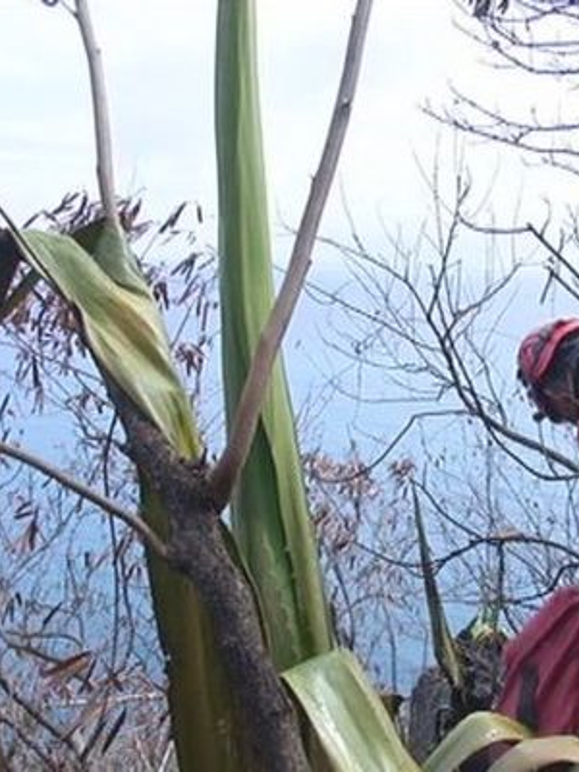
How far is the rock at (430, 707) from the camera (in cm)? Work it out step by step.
Opposite edges: (432, 665), (423, 760)
Actual size ≈ 19.3 cm
Apparent size = √((432 − 423)² + (760 − 665)²) = 95 px
Focal length ≈ 1600 px
Distance = focal length × actual size / apparent size = 1600 × 19.3 / 95 = 325.1 cm
